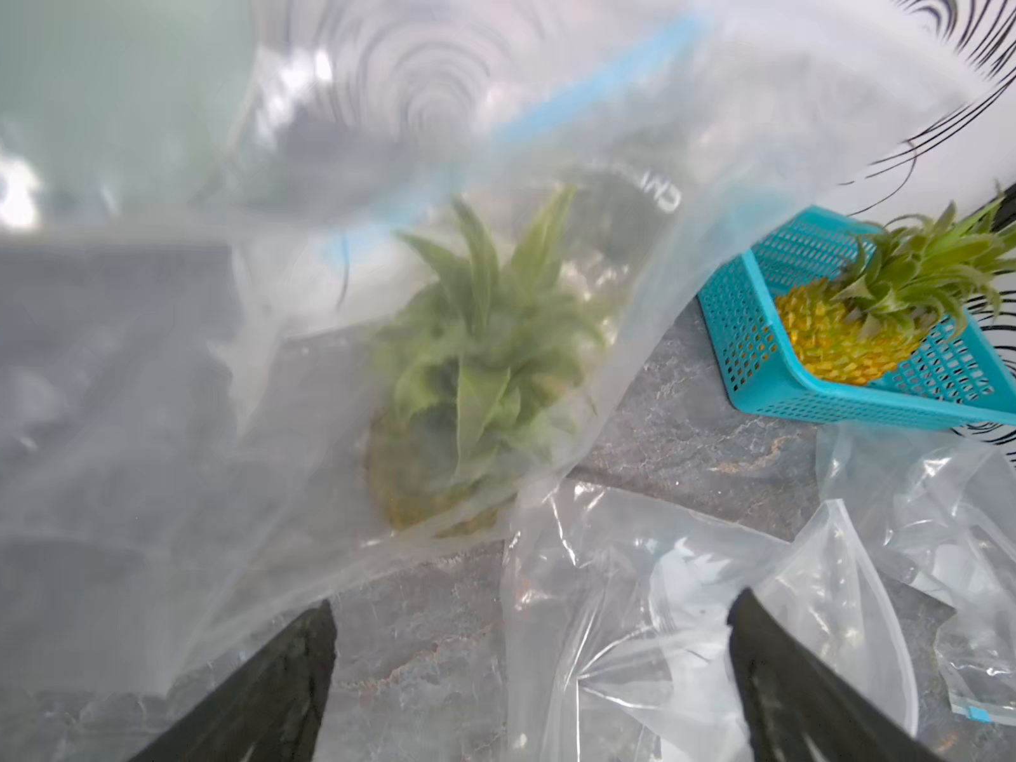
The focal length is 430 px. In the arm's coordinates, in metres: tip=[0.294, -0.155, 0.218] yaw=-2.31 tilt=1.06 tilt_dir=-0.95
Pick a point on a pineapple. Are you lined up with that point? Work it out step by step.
Pineapple: pixel (859, 319)
Spot straight below the gripper: (409, 651)
Offset right in the picture ≈ 0.333 m
Offset up in the picture ≈ 0.232 m
Picture right, in the arm's axes = (cos(yaw), sin(yaw)) = (cos(-2.31), sin(-2.31)) = (-0.674, -0.739)
Picture up, in the arm's axes = (-sin(yaw), cos(yaw)) = (0.739, -0.674)
Move = offset right × picture right + offset up × picture up = 0.333 × (-0.674, -0.739) + 0.232 × (0.739, -0.674) = (-0.053, -0.402) m
Target = tip + move = (0.294, -0.155) + (-0.053, -0.402) = (0.241, -0.557) m
Distance to move = √((-0.053)² + (-0.402)²) = 0.405 m
Lined up (within 0.02 m)? 0.405 ≥ 0.02, so no
